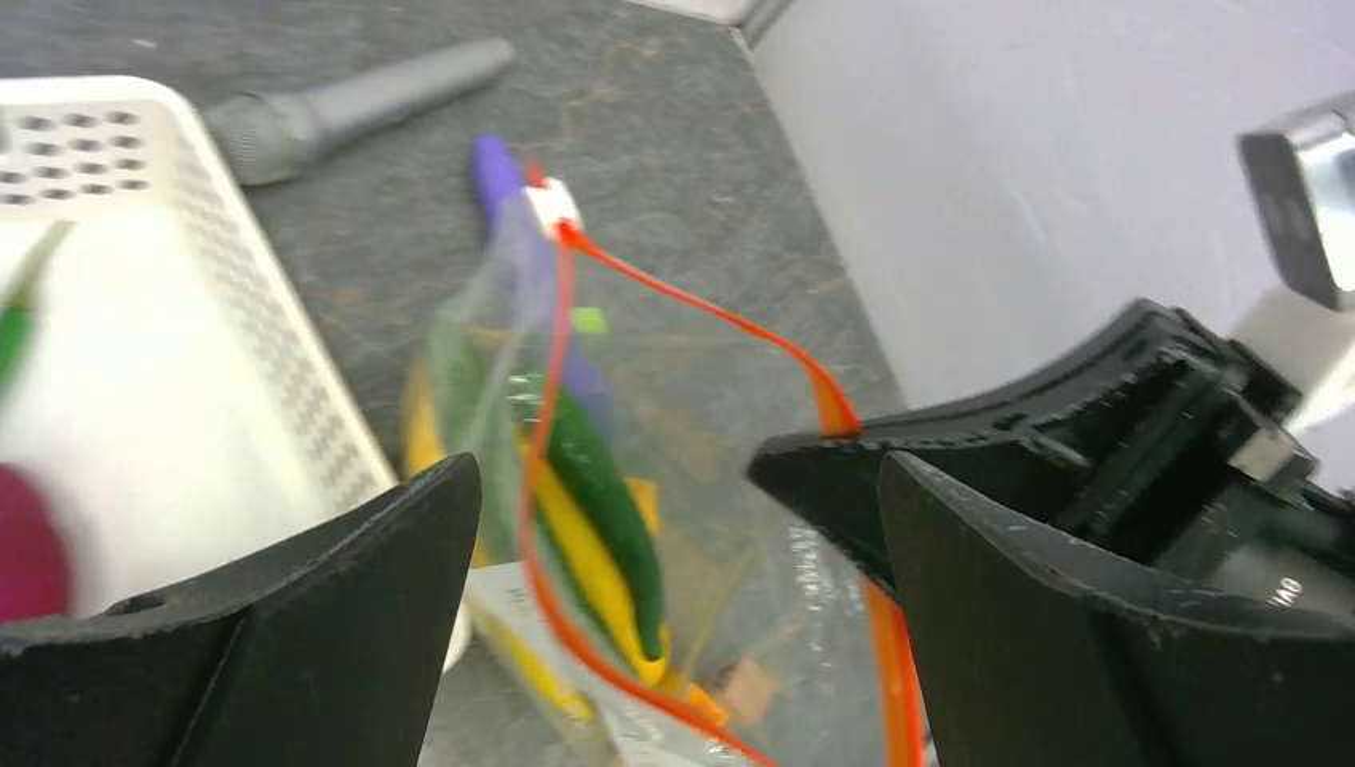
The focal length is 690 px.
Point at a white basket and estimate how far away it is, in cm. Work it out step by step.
Pixel: (186, 432)
Edges: (19, 373), (269, 246)
Size in the image = sqrt((269 - 19)^2 + (373 - 246)^2) = 280 px
Real size ≈ 12.8 cm
Depth = focal length * real size / size in the image = 690 * 12.8 / 280 = 31.5 cm
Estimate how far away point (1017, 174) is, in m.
0.600
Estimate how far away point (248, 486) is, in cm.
34.0
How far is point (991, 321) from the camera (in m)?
0.635
